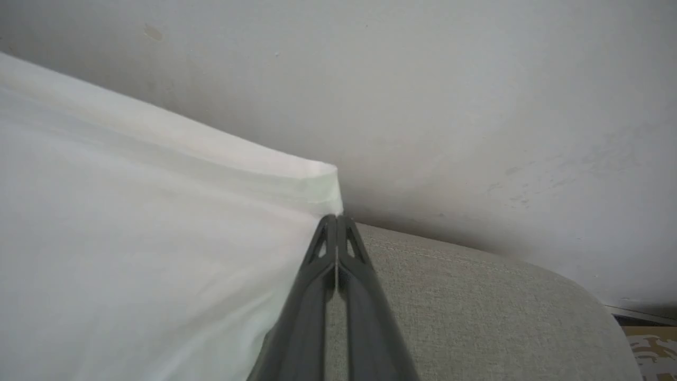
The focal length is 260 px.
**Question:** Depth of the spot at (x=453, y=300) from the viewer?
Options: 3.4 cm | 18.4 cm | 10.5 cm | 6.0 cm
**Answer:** 18.4 cm

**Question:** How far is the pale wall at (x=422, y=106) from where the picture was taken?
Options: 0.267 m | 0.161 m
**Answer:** 0.161 m

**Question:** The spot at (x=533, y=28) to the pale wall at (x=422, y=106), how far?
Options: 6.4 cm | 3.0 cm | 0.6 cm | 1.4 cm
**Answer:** 6.4 cm

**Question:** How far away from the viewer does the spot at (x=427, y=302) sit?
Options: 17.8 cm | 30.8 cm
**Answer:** 17.8 cm

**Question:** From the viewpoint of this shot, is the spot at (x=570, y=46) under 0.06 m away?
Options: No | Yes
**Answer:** No

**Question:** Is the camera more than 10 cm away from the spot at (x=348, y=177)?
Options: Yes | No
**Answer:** Yes

